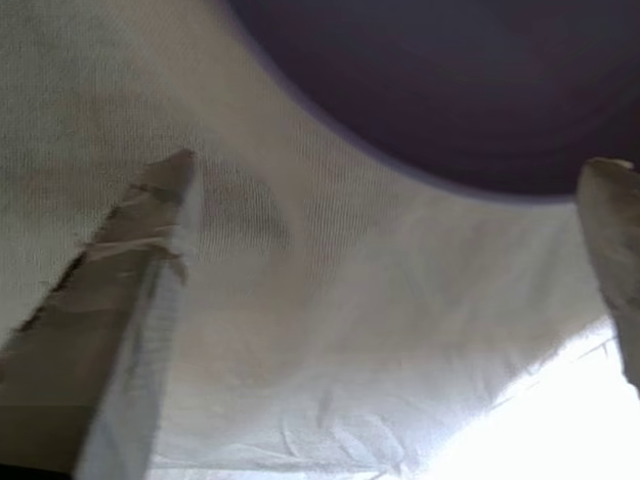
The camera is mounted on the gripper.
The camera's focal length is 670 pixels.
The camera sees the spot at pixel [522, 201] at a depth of 17.3 cm.
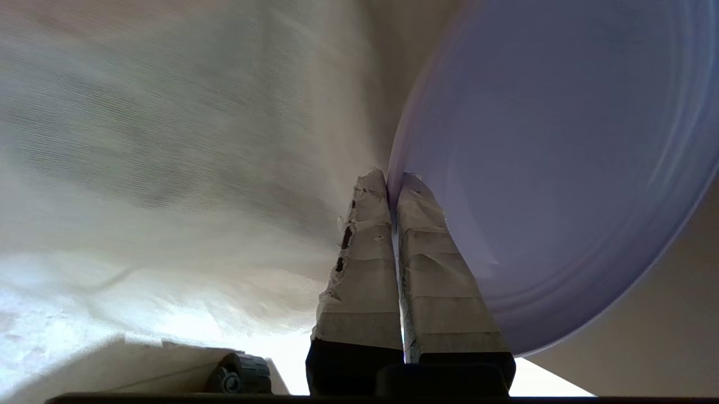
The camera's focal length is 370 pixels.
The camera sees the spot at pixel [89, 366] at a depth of 52.5 cm.
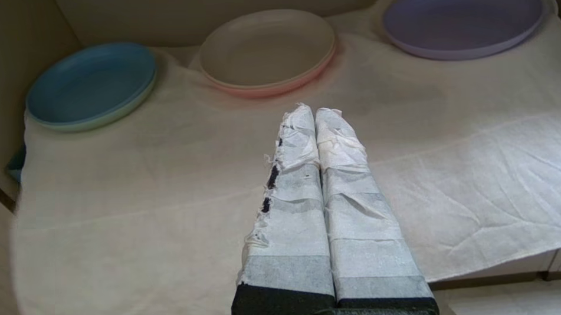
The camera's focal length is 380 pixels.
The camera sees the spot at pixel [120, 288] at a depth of 47.9 cm.
